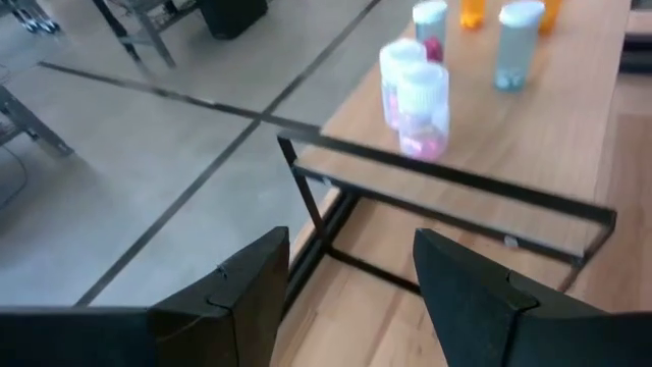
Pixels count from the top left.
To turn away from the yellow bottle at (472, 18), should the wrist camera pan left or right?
Left.

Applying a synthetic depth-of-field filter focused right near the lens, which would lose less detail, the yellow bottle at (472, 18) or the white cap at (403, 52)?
The white cap.

